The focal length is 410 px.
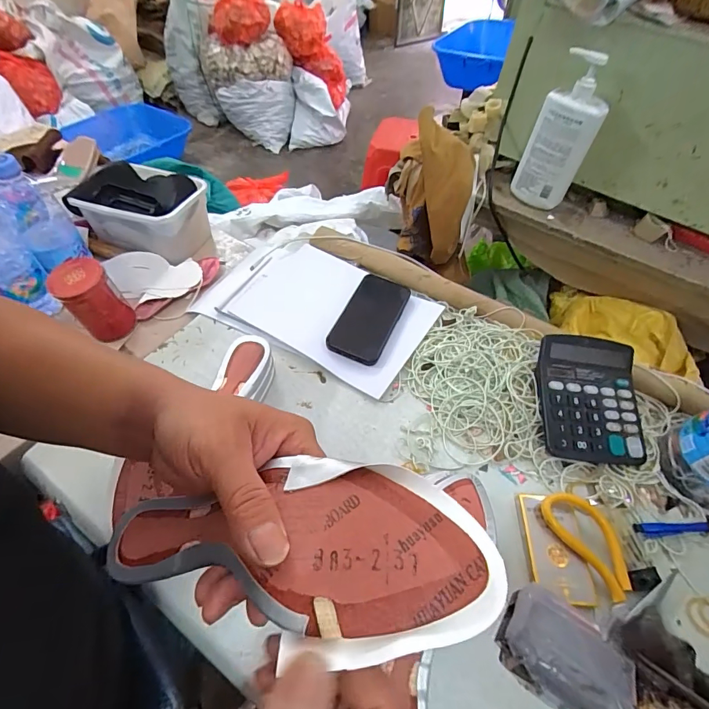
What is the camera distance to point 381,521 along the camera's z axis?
0.678 ft

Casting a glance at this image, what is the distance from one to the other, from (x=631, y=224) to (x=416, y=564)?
3.088ft

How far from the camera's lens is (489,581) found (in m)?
0.193

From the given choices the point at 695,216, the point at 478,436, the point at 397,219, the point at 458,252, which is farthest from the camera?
the point at 397,219

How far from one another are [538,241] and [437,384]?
0.584m

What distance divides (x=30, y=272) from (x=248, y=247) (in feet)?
1.042

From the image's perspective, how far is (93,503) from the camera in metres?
0.437

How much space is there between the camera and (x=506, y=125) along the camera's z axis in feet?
2.961

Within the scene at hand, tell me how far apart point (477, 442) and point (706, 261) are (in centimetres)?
69.5

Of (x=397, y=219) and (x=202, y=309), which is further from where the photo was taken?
(x=397, y=219)

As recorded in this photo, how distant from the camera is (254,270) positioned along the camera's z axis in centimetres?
64.8

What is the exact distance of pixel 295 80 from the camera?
2.361 metres

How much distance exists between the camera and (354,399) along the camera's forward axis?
0.522 metres

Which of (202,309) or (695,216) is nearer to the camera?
(202,309)

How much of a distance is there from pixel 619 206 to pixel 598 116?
0.210 meters

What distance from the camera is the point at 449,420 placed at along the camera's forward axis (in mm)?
496

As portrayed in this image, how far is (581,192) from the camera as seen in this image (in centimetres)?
90.0

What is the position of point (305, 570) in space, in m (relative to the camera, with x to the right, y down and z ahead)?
(-0.024, 0.104, 0.199)

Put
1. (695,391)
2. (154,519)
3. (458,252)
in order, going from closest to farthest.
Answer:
(154,519) → (695,391) → (458,252)

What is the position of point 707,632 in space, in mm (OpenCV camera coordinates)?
(319, 251, 372)

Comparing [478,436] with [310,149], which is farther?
[310,149]

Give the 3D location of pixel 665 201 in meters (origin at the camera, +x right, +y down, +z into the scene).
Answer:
(0.607, -0.299, 0.805)

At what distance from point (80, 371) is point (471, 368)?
1.349 ft
